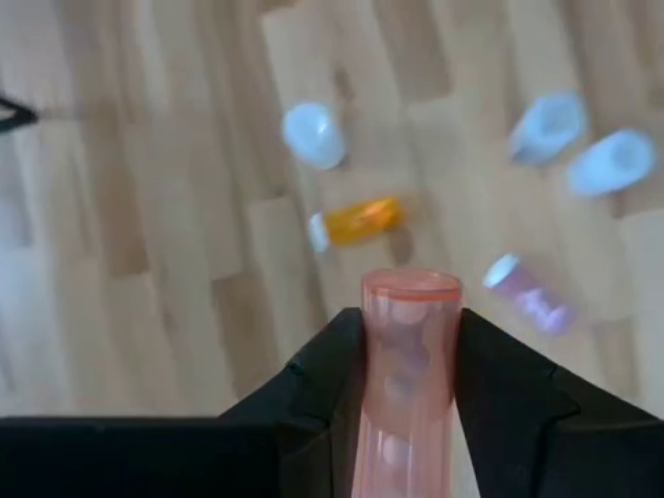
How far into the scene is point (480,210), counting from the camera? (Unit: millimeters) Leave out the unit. 324
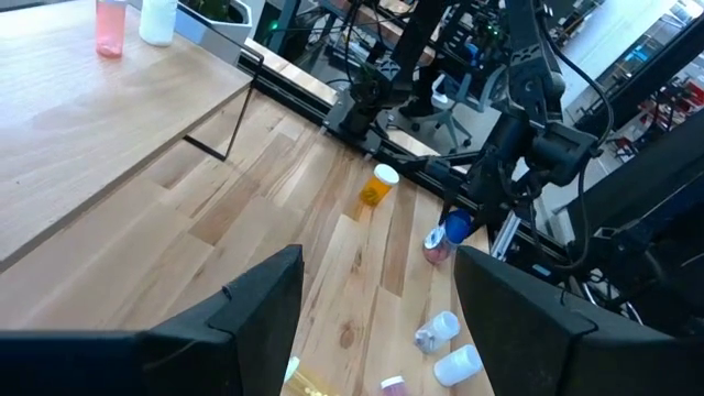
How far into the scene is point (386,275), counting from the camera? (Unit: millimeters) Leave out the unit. 549
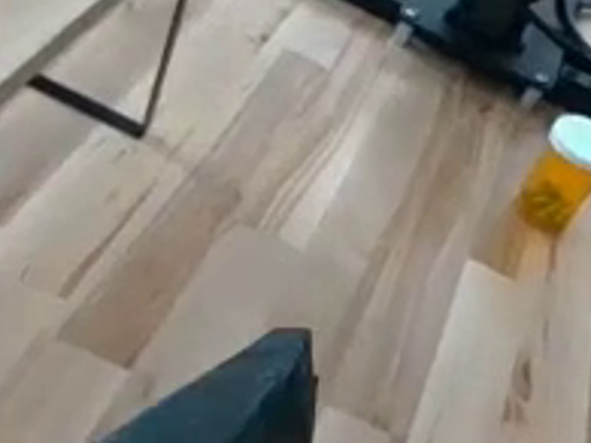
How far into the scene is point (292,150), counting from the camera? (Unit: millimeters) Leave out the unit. 611
